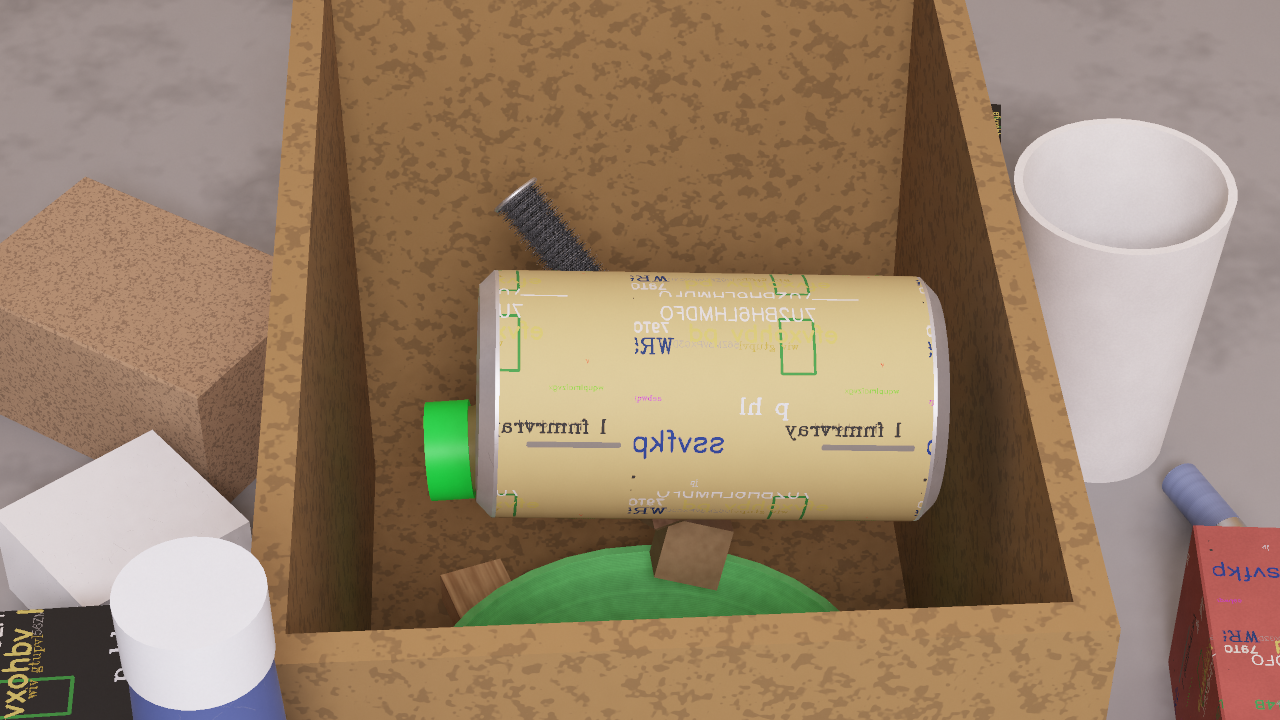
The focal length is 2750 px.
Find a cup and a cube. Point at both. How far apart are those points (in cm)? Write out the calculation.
Cup: at (1122, 294), depth ~ 90.9 cm
Cube: at (692, 552), depth ~ 86.9 cm
Gap in the image plane ~ 16.5 cm
Depth gap = 90.9 - 86.9 = 4.0 cm
Distance = sqrt(gap in the image plane**2 + depth gap**2) = sqrt(16.5**2 + 4.0**2) = 17.0 cm
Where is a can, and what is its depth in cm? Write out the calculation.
Position in the image: (710, 396)
Edges: (476, 393), (949, 398)
Apparent size = sqrt((949 - 476)**2 + (398 - 393)**2) = 473 px
True size ~ 12.2 cm
Distance = focal length * true size / apparent size = 2750 * 12.2 / 473 = 70.9 cm
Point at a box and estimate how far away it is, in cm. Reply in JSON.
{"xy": [135, 332], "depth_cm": 95.5}
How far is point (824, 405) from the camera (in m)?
0.71
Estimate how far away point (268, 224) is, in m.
1.09
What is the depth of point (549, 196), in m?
0.91
